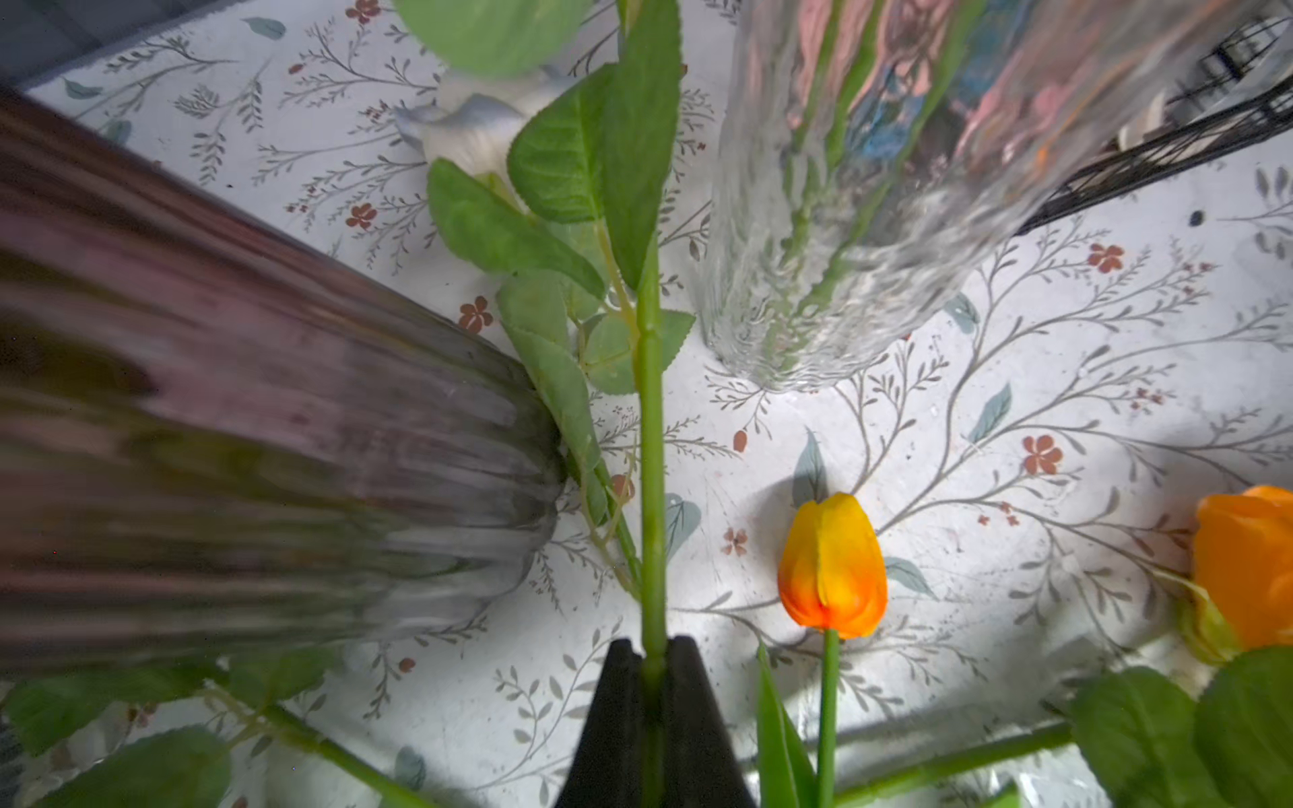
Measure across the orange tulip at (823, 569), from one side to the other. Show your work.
Real span ≈ 3.4 cm
Edge pixels: (778, 577), (883, 559)
Span in pixels = sqrt((883 - 778)^2 + (577 - 559)^2) = 107 px
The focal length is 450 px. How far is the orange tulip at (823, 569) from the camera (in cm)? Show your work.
Distance from the camera = focal length * real span / span in pixels = 450 * 3.4 / 107 = 14.3 cm
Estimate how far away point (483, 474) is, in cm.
12.1
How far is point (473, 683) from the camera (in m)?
0.17
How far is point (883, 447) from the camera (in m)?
0.18
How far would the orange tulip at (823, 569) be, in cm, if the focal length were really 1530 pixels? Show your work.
Distance from the camera = focal length * real span / span in pixels = 1530 * 3.4 / 107 = 48.6 cm
